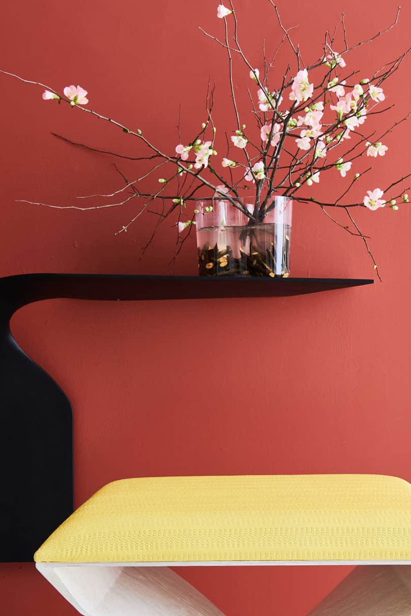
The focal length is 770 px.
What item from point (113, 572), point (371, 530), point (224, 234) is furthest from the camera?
point (224, 234)

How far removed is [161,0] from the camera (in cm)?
218

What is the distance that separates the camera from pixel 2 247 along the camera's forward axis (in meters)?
2.17

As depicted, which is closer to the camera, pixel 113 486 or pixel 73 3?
pixel 113 486

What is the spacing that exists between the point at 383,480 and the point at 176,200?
86 cm

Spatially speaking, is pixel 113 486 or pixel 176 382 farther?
pixel 176 382

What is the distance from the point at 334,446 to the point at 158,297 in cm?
63

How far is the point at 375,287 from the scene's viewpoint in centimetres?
210

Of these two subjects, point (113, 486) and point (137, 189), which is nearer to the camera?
point (113, 486)

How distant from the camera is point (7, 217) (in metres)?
2.17

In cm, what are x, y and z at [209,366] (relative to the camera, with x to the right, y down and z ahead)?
(1, 16, 212)

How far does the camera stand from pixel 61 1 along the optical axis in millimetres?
2193

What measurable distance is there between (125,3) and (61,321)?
0.90 metres

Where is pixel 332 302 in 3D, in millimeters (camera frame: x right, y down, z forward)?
(352, -13, 2109)

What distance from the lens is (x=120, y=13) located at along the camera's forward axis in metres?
2.18

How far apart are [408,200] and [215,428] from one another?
0.82 metres

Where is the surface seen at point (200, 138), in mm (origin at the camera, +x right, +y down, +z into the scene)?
(-11, -469, 2156)

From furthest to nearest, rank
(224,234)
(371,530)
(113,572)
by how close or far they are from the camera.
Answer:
(224,234), (113,572), (371,530)

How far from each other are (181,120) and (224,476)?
3.43 ft

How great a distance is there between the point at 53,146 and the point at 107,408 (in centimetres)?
74

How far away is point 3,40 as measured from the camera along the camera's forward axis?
7.20 feet

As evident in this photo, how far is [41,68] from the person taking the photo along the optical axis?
219cm

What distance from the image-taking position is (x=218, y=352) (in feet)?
6.95
